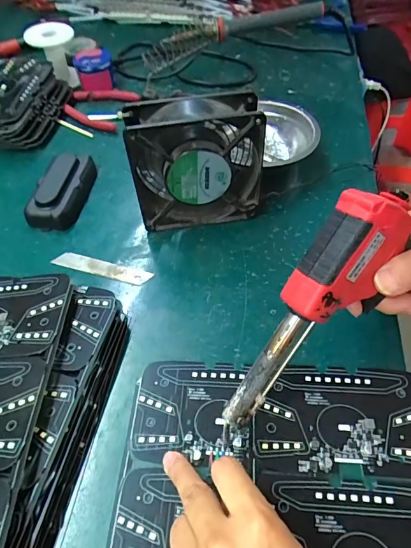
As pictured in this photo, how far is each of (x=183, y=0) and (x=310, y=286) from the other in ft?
2.127

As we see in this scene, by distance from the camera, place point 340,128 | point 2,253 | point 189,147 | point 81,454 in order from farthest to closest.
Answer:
point 340,128, point 2,253, point 189,147, point 81,454

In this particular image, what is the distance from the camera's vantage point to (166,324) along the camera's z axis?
33.6cm

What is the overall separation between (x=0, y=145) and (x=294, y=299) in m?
0.432

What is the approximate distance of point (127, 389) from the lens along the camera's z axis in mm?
302

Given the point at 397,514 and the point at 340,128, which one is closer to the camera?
the point at 397,514

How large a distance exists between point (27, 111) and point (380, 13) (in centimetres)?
98.0

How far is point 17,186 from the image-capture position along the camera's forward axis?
0.453 m

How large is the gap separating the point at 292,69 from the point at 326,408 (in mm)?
521

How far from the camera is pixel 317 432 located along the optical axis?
0.274 meters

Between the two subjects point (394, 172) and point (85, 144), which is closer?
point (85, 144)

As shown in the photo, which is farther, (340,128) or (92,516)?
(340,128)

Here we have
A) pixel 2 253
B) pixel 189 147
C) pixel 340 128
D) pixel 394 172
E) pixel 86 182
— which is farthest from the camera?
pixel 394 172

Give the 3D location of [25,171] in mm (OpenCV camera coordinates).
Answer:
(-217, -124, 468)

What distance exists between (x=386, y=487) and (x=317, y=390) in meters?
0.074

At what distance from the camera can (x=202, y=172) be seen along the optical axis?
35.1 cm

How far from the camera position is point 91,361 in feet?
0.957

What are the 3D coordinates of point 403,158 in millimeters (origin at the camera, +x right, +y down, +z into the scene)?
(917, -535, 1781)

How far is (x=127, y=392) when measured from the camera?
30.1 centimetres

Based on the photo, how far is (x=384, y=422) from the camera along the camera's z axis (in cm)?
27.6

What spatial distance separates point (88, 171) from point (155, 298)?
0.191 m

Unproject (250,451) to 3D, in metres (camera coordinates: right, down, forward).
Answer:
(0.032, 0.126, 0.270)

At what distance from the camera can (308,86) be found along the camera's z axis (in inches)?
22.01
